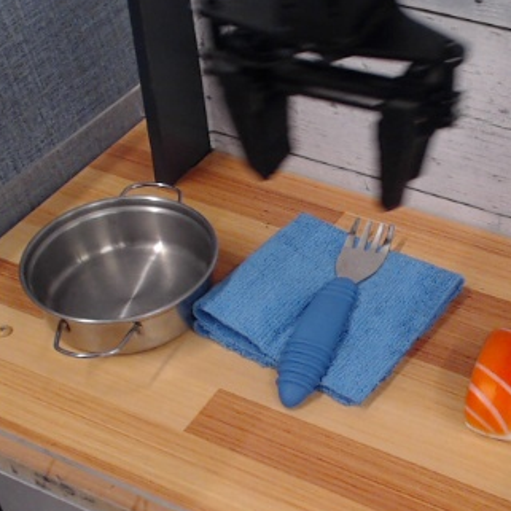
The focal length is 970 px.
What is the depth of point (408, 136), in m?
0.345
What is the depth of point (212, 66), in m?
0.369
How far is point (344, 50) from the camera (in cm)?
33.3
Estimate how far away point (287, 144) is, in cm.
40.2
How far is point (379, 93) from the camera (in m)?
0.349
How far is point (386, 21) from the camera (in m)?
0.344
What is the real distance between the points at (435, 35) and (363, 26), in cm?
2.5
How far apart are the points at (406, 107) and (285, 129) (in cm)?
7.7
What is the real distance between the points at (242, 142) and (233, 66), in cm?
3.4
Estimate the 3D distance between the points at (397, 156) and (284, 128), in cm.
6.4
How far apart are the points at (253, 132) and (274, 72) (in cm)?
2.5
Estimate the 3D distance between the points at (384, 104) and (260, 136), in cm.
5.9
